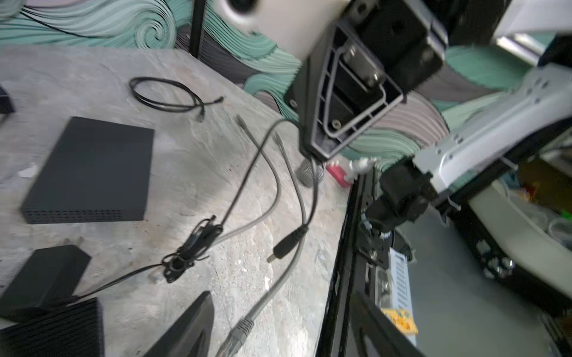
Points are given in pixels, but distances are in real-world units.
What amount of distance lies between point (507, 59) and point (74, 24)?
3.327 feet

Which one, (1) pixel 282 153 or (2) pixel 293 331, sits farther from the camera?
(1) pixel 282 153

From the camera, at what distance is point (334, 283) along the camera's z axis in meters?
0.311

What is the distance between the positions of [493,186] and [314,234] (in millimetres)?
570

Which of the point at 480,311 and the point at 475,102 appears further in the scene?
the point at 475,102

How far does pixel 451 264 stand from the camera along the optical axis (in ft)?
1.562

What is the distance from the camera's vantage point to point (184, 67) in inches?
24.09

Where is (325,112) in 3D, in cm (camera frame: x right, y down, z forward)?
(2.4, -3.7, 11.0)

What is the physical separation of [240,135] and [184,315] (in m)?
0.440

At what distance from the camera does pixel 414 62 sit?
0.395 feet

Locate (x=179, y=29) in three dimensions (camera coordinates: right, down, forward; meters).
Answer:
(-0.350, -0.493, 0.686)

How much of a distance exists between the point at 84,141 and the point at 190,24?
25.55 inches

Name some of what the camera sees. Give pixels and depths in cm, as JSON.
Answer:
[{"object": "grey network connector", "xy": [238, 334], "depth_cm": 21.3}]

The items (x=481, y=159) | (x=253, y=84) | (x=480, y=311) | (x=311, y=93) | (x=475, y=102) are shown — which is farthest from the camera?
(x=253, y=84)

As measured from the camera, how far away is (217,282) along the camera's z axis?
9.53 inches

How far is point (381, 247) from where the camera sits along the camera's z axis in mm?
394

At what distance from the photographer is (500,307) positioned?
1.438 feet

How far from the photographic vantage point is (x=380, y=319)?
7.2 centimetres
